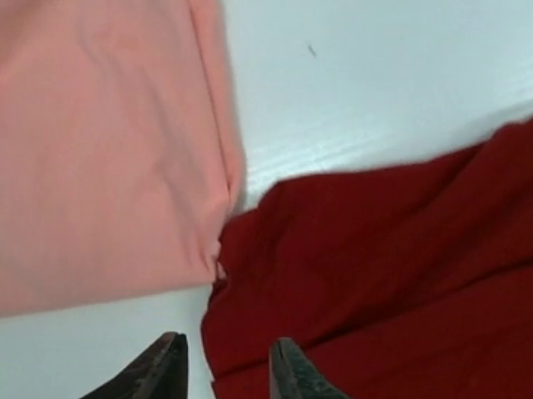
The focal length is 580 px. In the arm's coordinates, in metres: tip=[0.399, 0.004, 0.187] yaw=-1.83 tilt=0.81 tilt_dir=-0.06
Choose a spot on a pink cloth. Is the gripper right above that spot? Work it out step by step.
Pink cloth: at (11, 110)
Spot straight below the gripper: (301, 275)
Offset right in the image ≈ -0.143 m
Offset up in the image ≈ 0.087 m
Image right, in the arm's axes = (cos(yaw), sin(yaw)) = (cos(-1.83), sin(-1.83)) = (-0.256, -0.967)
Image up, in the arm's axes = (-sin(yaw), cos(yaw)) = (0.967, -0.256)
Move = offset right · image right + offset up · image up = -0.143 · (-0.256, -0.967) + 0.087 · (0.967, -0.256) = (0.121, 0.116) m
New position = tip + move = (0.399, 0.004) + (0.121, 0.116) = (0.520, 0.120) m
Length of the move = √(0.121² + 0.116²) = 0.168 m
Lined up (within 0.02 m)? 0.168 ≥ 0.02, so no
